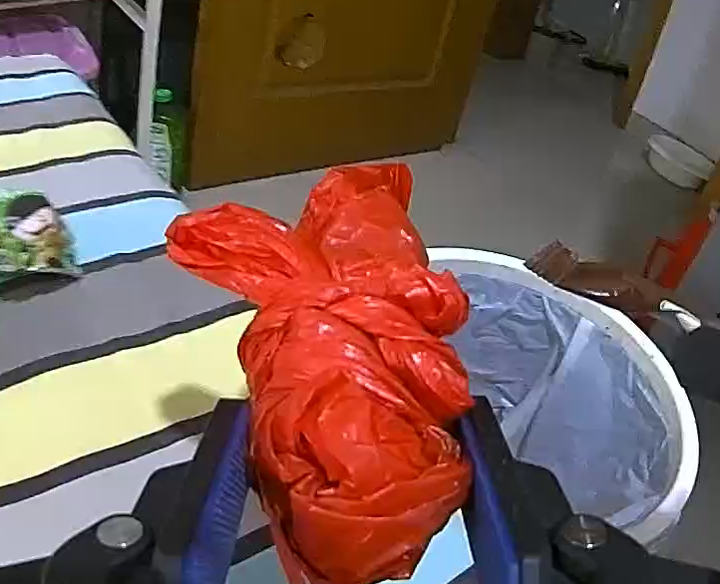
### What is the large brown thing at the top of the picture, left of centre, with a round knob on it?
A wooden door

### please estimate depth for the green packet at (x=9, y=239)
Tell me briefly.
That's 22.7 cm.

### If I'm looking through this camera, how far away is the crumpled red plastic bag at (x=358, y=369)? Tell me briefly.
Estimated at 11.1 cm.

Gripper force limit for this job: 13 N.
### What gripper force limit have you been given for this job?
The gripper force limit for this job is 13 N.

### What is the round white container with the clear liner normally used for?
Holding rubbish

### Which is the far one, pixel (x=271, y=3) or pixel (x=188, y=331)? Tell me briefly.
pixel (x=271, y=3)

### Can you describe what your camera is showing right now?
A gripper is holding a knotted red plastic bag beside a lined bin and a surface covered in striped fabric, with a brown door behind.

